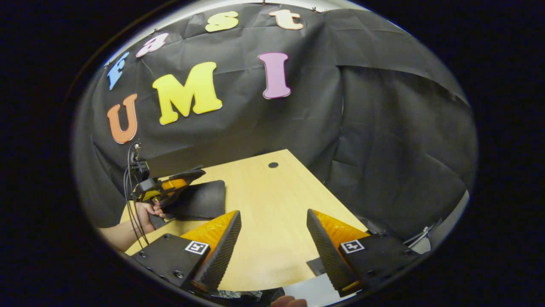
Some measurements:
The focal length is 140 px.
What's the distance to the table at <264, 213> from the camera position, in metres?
0.447 metres.

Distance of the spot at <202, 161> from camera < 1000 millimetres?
yes

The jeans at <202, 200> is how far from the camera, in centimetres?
Roughly 46.9 centimetres.

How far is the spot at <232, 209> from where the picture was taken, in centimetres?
Somewhere near 47.0 centimetres.

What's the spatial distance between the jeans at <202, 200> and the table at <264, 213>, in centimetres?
~25.4 centimetres

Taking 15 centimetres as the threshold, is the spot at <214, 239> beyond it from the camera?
no

